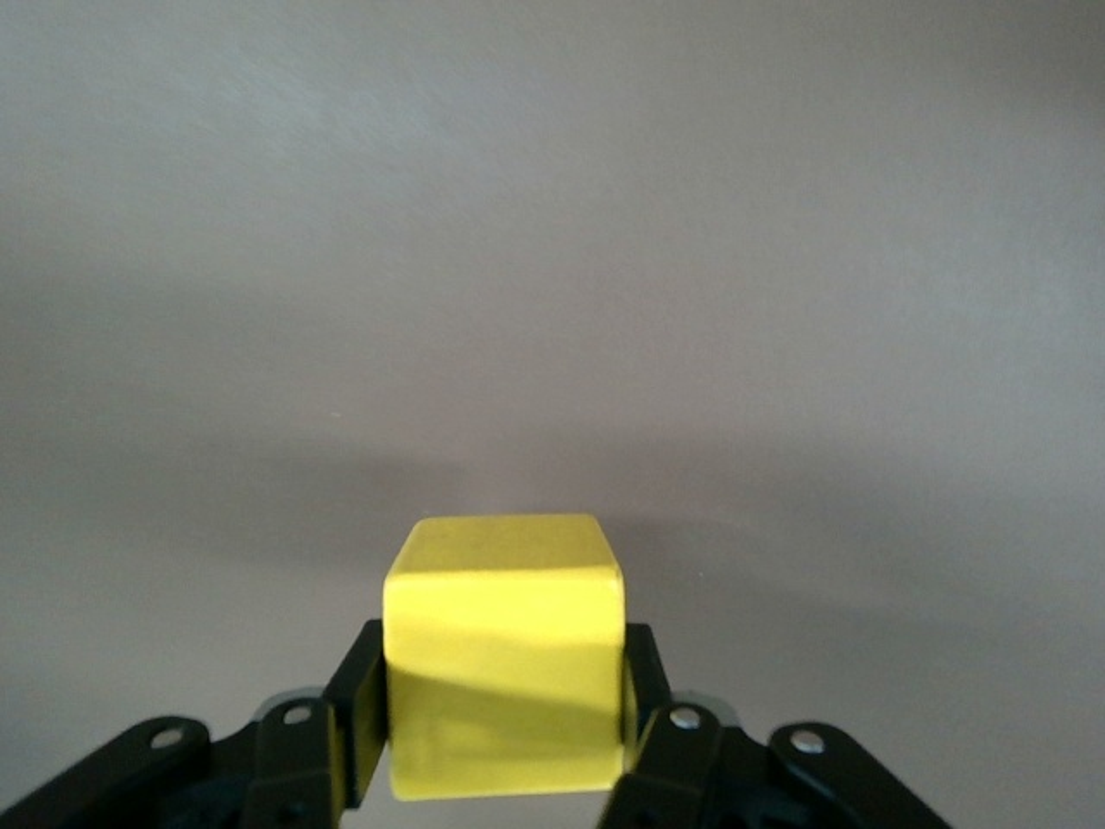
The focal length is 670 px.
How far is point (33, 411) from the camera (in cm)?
26.5
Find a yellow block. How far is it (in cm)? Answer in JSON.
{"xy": [505, 605], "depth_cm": 13.8}
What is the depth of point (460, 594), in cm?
13.8
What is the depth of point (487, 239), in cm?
24.6
